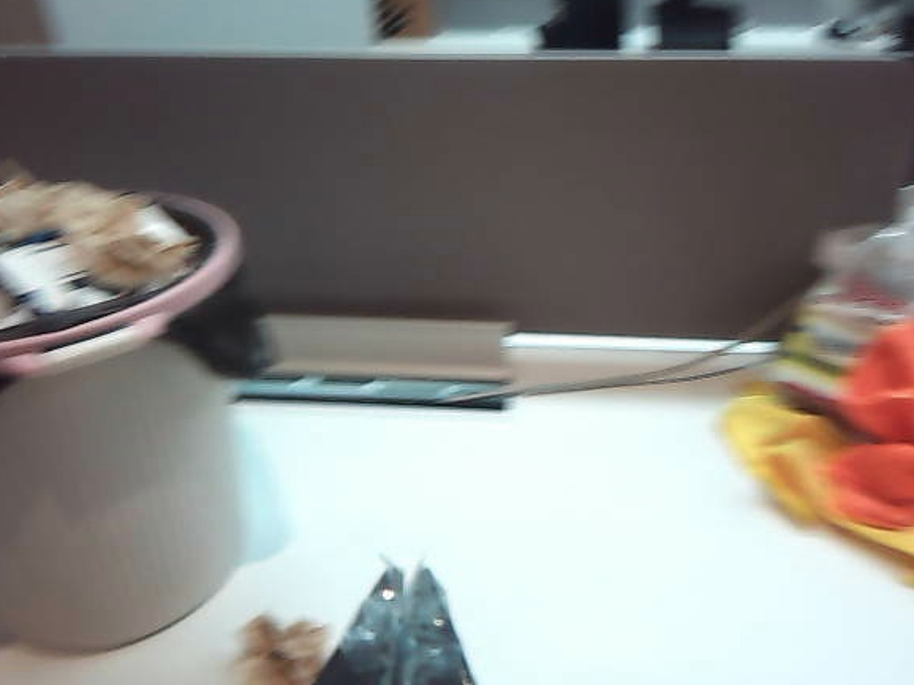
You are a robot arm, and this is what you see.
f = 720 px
Does the trash can @ (101,533) lie left or right of the jaws?
left

Along the gripper's pointing direction, how far is the fingertip plane from the trash can @ (101,533) (mm)?
240 mm

